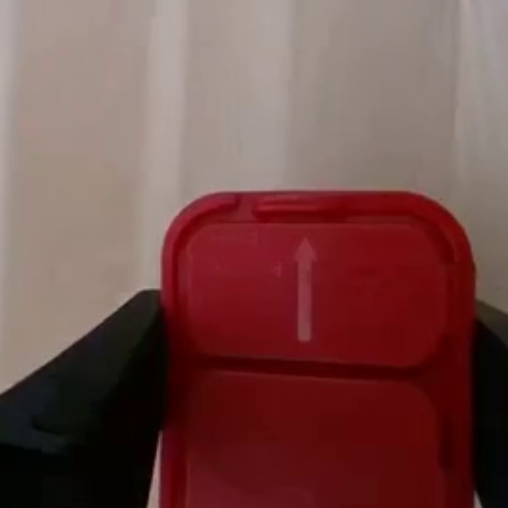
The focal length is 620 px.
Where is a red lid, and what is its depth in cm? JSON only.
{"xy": [321, 281], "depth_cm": 9.4}
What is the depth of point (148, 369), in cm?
8.6
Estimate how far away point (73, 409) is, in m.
0.065
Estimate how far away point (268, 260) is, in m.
0.096
